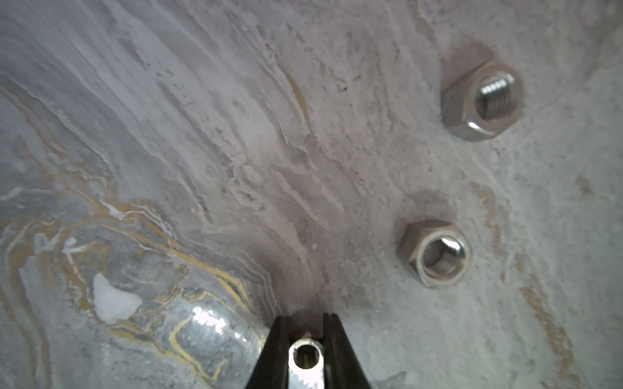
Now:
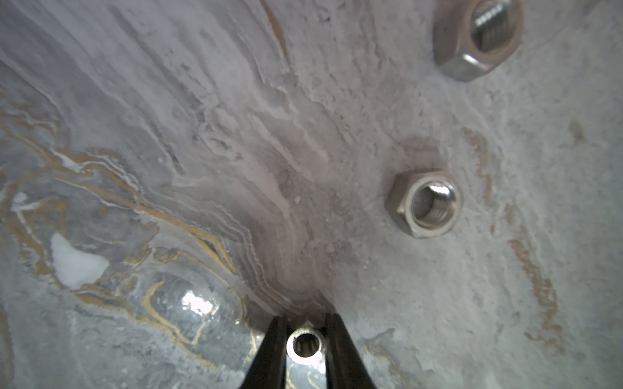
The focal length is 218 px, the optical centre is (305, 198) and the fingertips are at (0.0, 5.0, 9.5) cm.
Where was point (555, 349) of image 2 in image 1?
out of view
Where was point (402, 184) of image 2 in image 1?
[413, 236]
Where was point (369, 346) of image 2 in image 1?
[381, 387]
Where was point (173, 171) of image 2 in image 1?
[204, 219]
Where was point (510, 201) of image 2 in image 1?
[520, 250]
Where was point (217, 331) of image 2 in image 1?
[236, 368]
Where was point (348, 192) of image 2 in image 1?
[361, 240]
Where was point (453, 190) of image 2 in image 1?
[462, 245]
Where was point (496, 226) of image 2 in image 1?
[506, 274]
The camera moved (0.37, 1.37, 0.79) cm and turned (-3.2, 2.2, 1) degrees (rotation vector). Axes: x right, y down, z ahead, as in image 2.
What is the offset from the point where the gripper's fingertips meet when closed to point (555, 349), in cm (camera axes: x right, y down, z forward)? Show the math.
In image 1: out of view, so can't triangulate
Estimated depth ≈ 11.2 cm
Right of the camera ≈ 12.9 cm
Down from the camera ≈ 7.3 cm
Offset = (right, down, depth) - fingertips = (12.9, 7.3, 11.2) - (0.0, 5.0, 9.5) = (12.9, 2.3, 1.7) cm
Between the fingers? no
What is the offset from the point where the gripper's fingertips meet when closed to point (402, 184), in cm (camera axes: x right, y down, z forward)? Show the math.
In image 1: (413, 236)
Lens distortion: small, but non-square pixels can throw off triangulation
Estimated depth ≈ 8.4 cm
Right of the camera = (x - centre x) * depth / focal length = (402 - 305) * 8.4 / 218 = 3.7 cm
Down from the camera = (y - centre y) * depth / focal length = (184 - 198) * 8.4 / 218 = -0.5 cm
Offset = (right, down, depth) - fingertips = (3.7, -0.5, 8.4) - (0.0, 5.0, 9.5) = (3.7, -5.5, -1.1) cm
Between the fingers? no
